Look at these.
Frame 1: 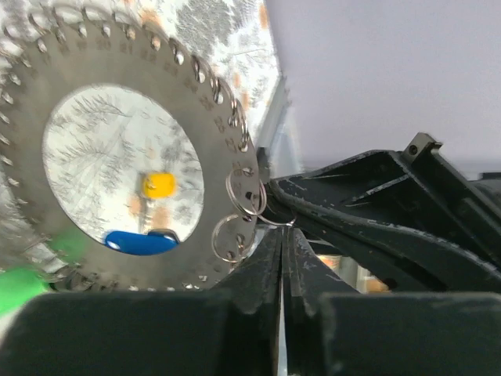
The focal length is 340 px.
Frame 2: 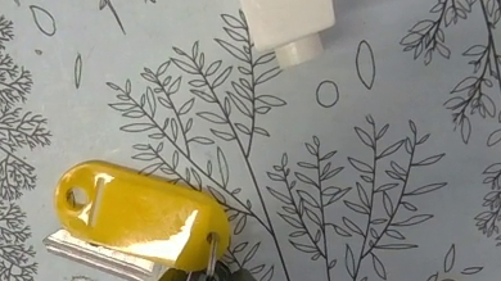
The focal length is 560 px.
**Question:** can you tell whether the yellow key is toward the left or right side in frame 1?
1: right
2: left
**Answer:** 2

